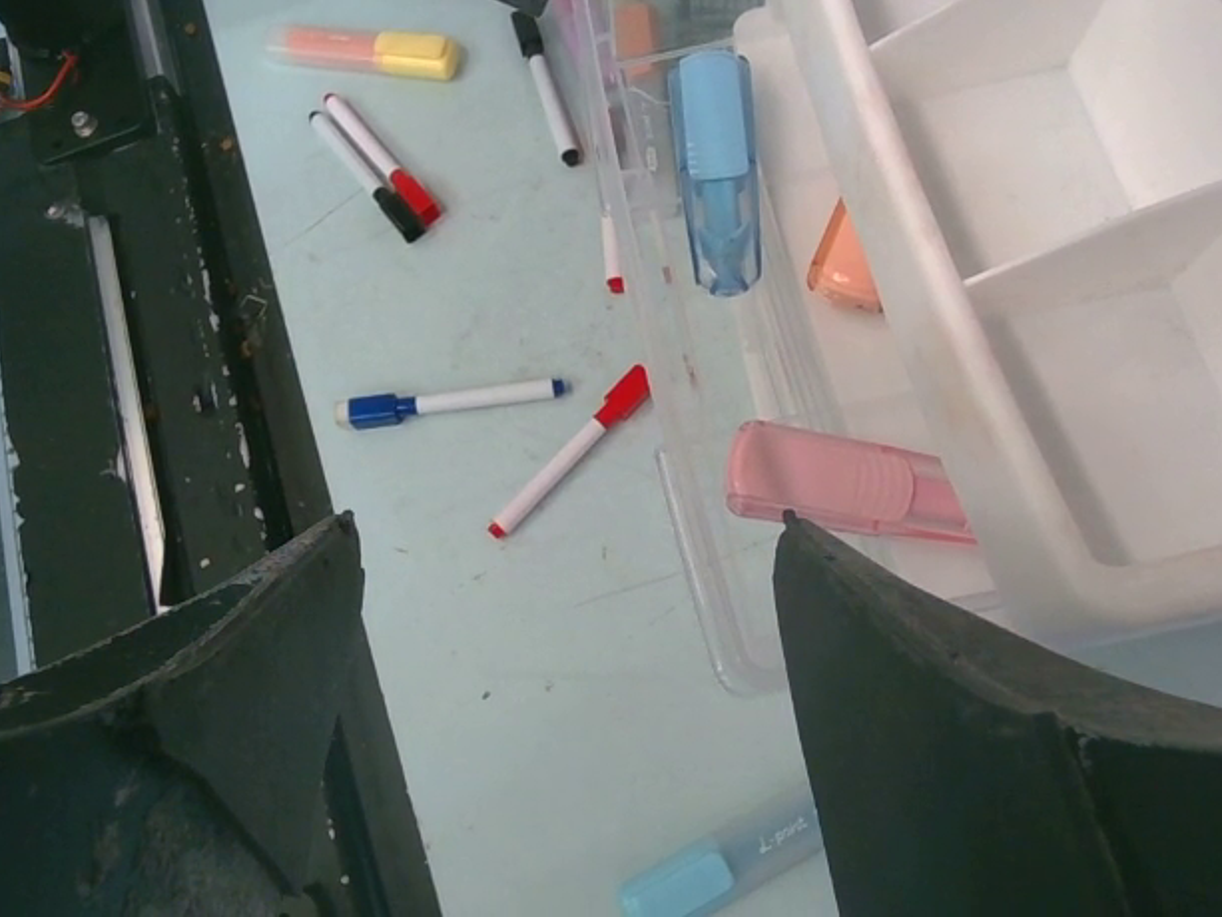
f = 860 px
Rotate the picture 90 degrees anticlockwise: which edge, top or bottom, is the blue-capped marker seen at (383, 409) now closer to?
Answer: bottom
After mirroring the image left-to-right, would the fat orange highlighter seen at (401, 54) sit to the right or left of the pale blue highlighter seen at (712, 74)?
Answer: right
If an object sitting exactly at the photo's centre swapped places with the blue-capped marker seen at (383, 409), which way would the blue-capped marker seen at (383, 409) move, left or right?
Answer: right
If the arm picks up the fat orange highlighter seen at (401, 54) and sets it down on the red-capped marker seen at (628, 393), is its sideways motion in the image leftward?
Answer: no
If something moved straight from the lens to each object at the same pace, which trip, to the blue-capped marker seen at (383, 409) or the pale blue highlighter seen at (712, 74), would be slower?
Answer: the blue-capped marker
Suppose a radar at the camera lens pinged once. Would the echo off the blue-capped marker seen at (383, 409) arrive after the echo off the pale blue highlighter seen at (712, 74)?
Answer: yes
